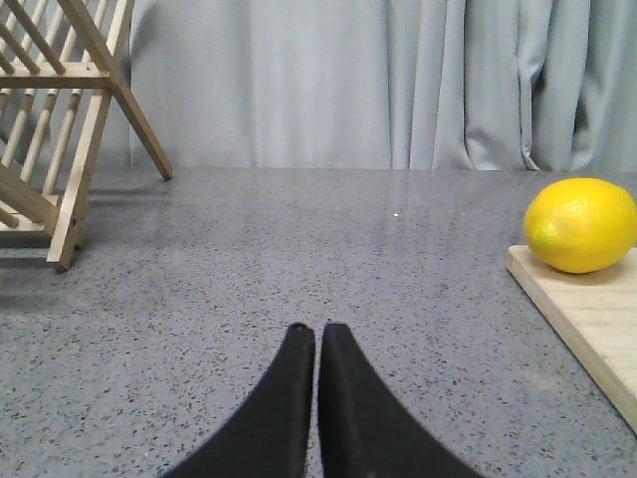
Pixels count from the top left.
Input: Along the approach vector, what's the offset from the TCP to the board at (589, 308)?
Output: 16.5 cm
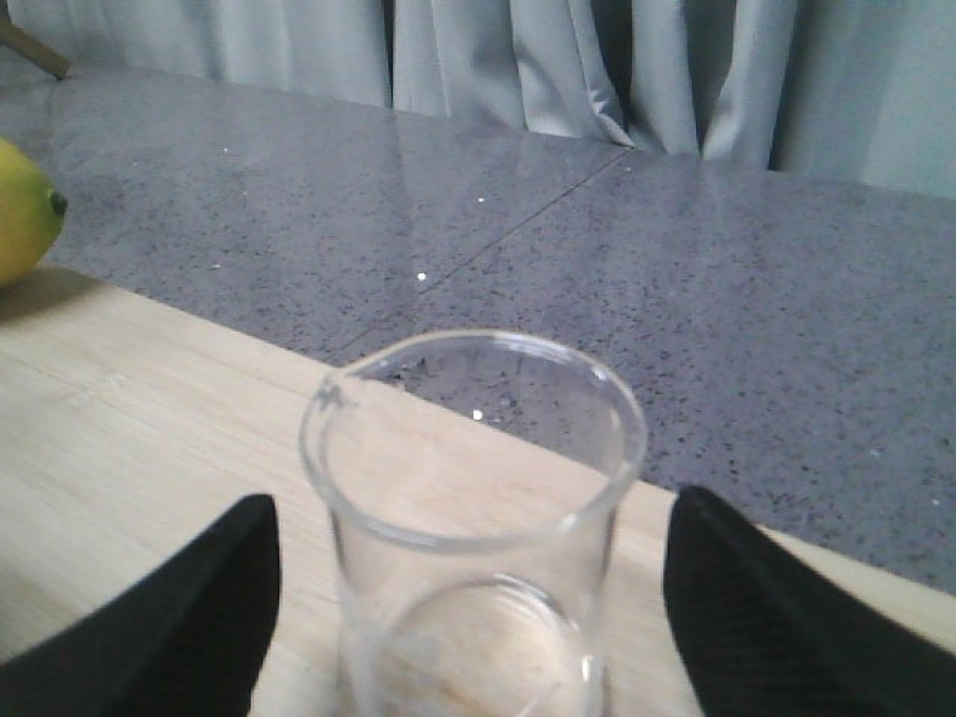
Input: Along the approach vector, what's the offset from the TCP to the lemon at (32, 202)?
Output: 15.1 cm
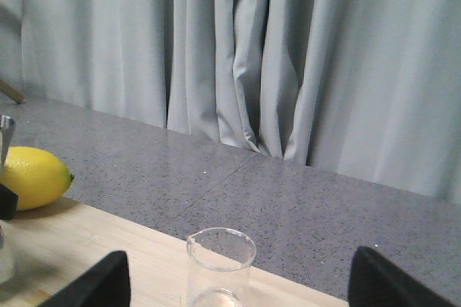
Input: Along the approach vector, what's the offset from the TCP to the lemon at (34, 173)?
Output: 23.9 cm
